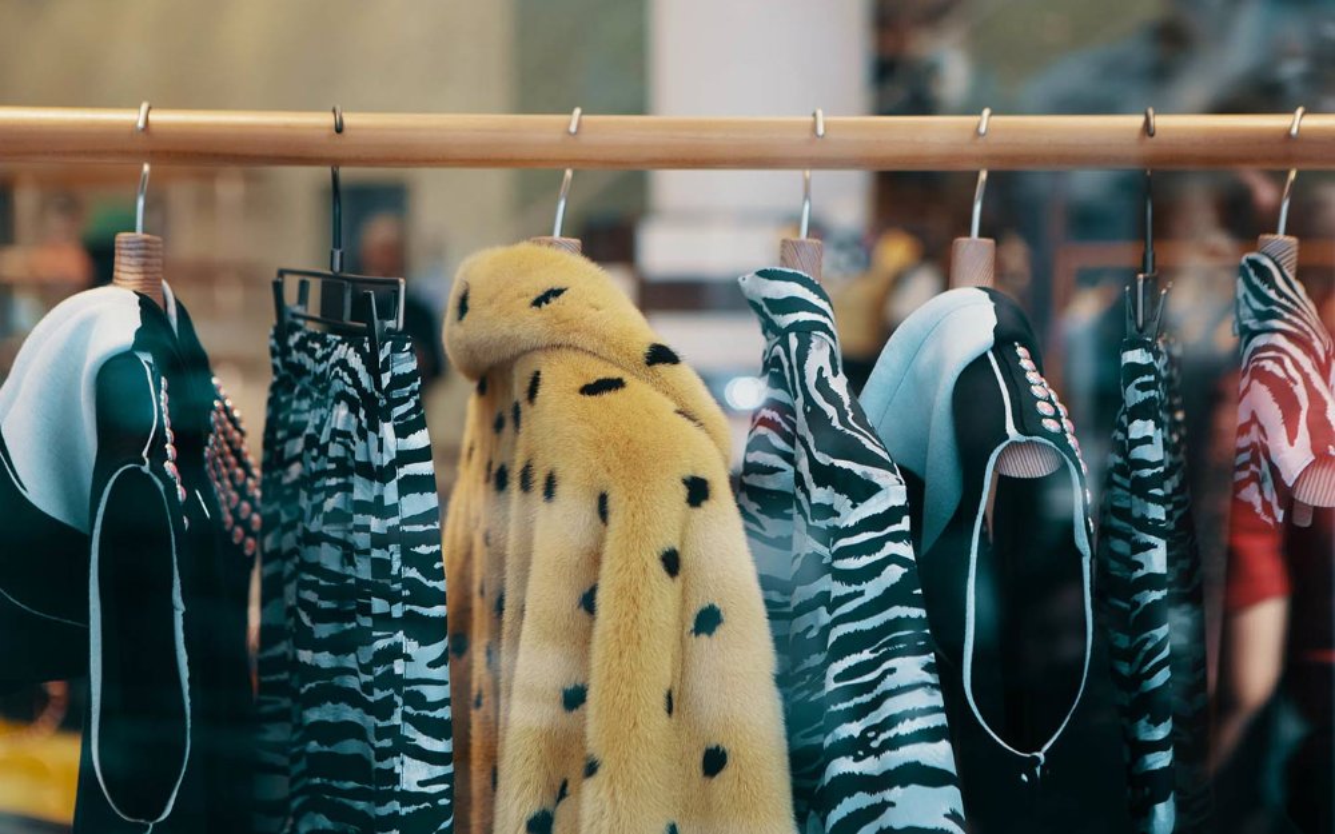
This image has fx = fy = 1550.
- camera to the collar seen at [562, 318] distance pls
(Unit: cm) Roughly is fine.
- Approximately 133 centimetres
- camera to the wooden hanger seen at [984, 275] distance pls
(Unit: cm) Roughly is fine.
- Approximately 142 centimetres
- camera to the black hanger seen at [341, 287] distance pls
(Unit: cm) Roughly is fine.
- Approximately 140 centimetres
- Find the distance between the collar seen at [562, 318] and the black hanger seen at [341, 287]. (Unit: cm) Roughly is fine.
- Approximately 22 centimetres
